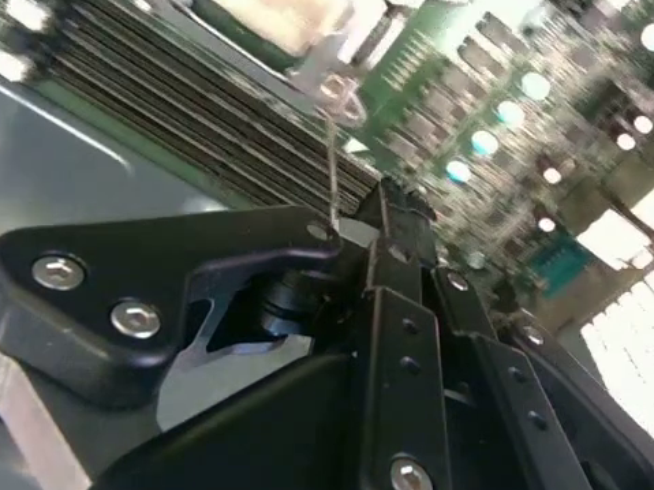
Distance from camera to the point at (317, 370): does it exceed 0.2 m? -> no
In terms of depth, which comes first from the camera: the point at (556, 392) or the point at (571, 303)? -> the point at (556, 392)
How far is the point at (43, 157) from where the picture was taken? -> 0.208 m
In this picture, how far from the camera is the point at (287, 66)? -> 0.191 m
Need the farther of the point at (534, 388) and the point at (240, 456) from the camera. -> the point at (534, 388)
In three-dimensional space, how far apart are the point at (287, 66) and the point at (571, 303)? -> 0.145 m
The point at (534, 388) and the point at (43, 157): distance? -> 0.194 m
